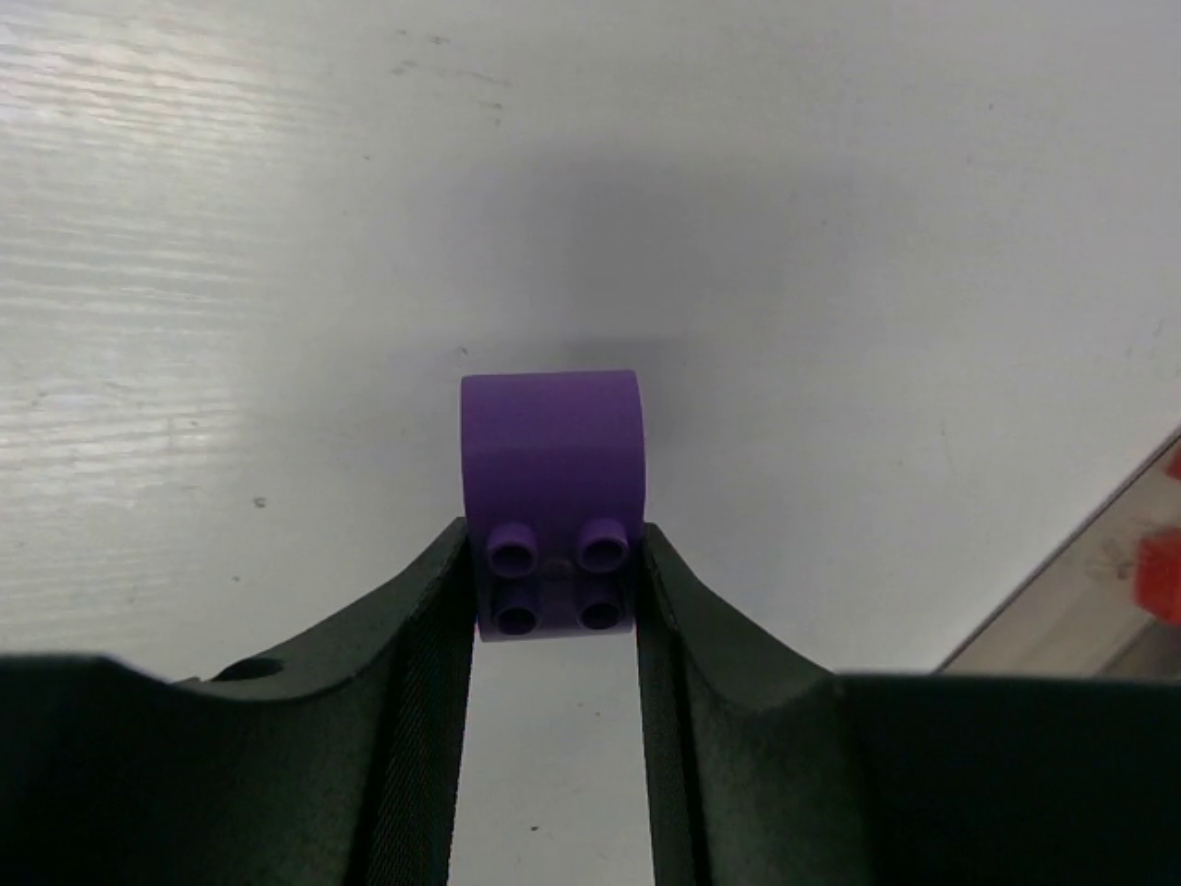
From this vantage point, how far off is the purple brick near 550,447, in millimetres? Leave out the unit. 127
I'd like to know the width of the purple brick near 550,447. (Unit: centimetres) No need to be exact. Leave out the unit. 3
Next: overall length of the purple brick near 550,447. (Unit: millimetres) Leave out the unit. 51
